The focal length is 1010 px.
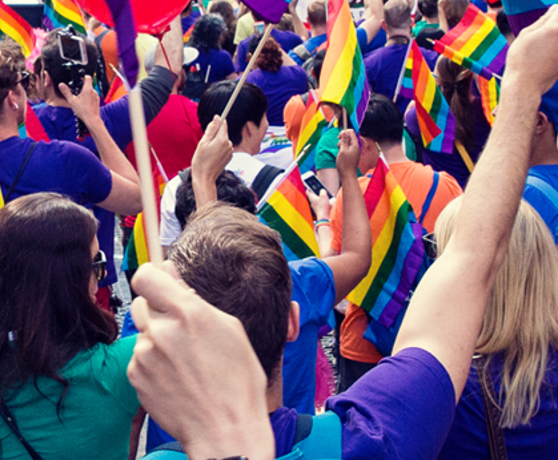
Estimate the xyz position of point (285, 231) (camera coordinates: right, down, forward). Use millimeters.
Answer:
(26, 7, 3867)

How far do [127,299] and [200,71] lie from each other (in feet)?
7.10

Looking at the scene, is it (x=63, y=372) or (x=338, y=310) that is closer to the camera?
(x=63, y=372)

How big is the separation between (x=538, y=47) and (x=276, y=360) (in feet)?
2.34

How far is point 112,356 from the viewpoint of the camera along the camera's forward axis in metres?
2.43

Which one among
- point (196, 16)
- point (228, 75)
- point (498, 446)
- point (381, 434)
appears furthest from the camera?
point (196, 16)

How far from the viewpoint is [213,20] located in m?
8.33

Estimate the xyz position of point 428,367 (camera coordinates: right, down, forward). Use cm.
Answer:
(24, 22, 164)

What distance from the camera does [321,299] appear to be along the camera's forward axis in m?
2.95

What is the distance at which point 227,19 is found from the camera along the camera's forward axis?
10.4m

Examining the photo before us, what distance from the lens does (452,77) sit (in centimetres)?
614

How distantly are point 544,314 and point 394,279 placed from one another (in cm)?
180

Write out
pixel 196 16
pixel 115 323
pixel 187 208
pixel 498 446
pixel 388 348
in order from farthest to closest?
pixel 196 16
pixel 388 348
pixel 187 208
pixel 115 323
pixel 498 446

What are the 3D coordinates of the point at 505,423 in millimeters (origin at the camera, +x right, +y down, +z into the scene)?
(487, 416, 2177)

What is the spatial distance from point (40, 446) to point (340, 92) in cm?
213

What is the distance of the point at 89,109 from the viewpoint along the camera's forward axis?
4388 millimetres

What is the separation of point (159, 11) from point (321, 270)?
1522mm

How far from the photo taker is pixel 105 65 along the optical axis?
7847mm

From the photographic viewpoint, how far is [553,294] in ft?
7.55

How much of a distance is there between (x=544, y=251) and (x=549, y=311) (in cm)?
17

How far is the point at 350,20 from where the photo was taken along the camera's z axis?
4.36 m

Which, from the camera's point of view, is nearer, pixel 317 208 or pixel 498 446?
pixel 498 446
